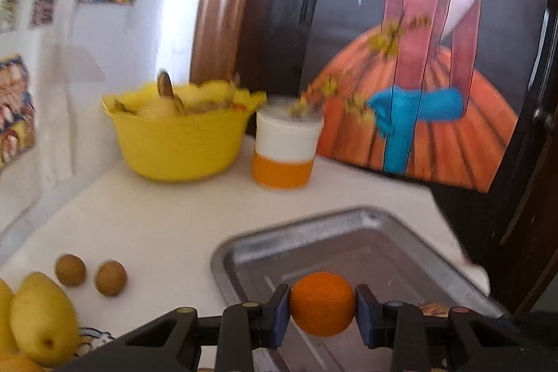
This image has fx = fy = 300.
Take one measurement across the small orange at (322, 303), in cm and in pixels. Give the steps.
True size ≈ 2.9 cm
Edge pixels: (322, 272), (322, 337)
Apparent size = 337 - 272 = 65 px
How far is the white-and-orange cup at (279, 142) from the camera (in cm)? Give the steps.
True size ≈ 7.3 cm
Edge pixels: (256, 140), (316, 146)
Apparent size = √((316 - 256)² + (146 - 140)²) = 60 px
Depth = focal length · true size / apparent size = 300 · 7.3 / 60 = 36.5 cm
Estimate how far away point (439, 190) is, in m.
0.790
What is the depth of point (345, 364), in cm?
18.8
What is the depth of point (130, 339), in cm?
7.0
